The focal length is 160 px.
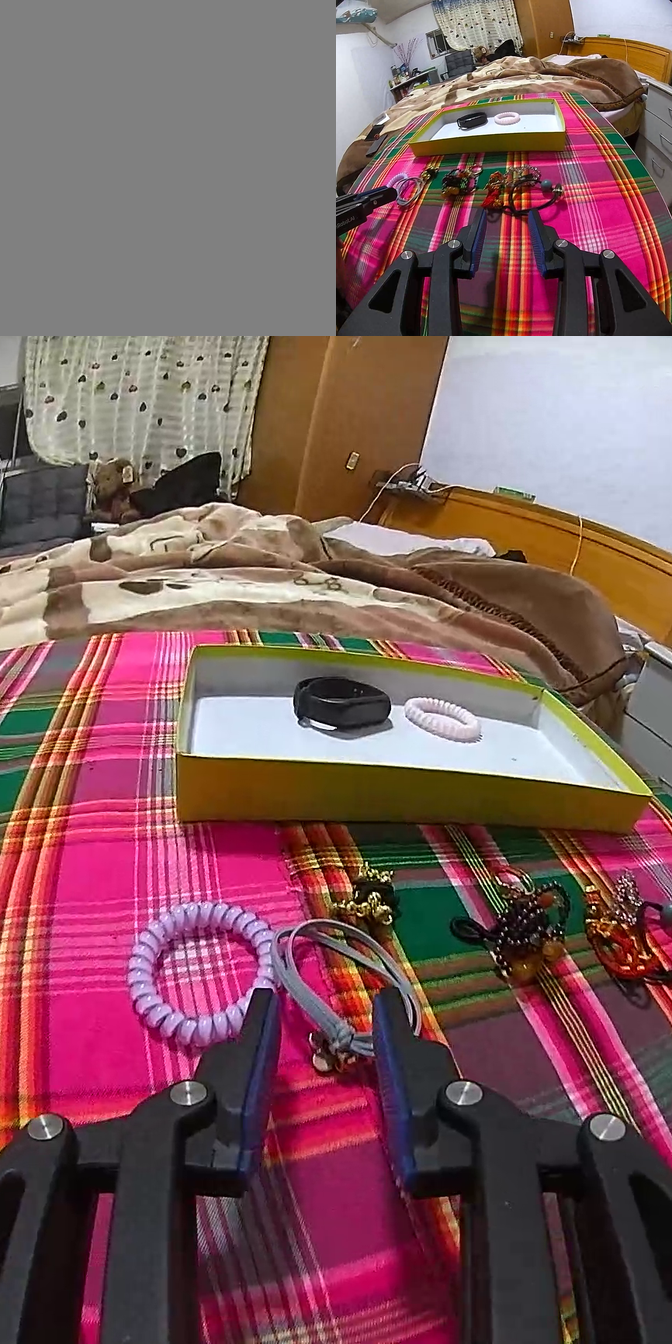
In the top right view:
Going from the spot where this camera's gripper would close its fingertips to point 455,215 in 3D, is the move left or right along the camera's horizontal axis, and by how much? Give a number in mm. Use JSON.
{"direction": "left", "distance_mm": 59}

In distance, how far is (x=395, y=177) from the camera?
238mm

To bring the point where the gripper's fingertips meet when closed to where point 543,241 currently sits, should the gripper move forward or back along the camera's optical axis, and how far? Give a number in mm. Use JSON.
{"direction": "back", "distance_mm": 51}

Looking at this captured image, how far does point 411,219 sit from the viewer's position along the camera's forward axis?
173 mm

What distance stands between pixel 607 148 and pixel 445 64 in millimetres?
2832

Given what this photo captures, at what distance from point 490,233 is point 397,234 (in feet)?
0.415

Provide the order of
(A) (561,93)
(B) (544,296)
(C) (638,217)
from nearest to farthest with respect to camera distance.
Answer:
(B) (544,296) → (C) (638,217) → (A) (561,93)

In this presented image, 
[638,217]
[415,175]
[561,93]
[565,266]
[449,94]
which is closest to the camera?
[565,266]

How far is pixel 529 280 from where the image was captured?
0.107 metres

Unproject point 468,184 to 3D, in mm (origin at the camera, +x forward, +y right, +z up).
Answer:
(199, -45, -21)

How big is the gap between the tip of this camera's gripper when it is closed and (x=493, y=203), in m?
0.041

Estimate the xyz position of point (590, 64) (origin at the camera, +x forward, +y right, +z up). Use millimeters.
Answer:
(697, 509, 627)

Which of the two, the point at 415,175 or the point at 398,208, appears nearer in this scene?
the point at 398,208

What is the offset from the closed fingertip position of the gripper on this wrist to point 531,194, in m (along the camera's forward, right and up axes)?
(0.048, 0.028, 0.011)

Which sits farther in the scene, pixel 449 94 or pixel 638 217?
pixel 449 94

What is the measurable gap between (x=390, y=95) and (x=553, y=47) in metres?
2.452

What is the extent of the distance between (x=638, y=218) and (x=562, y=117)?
0.191 metres

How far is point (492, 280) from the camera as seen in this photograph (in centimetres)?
11.1

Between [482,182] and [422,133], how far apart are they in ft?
0.669

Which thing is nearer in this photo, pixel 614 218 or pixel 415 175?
pixel 614 218

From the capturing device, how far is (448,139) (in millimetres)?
243

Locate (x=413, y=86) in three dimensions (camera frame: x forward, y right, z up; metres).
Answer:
(1.986, -1.436, 1.315)

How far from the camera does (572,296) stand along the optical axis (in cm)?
4.1

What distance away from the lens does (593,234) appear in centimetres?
12.6

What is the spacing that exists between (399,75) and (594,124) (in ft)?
9.555

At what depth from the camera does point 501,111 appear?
1.135 ft

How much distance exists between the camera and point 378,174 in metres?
0.272
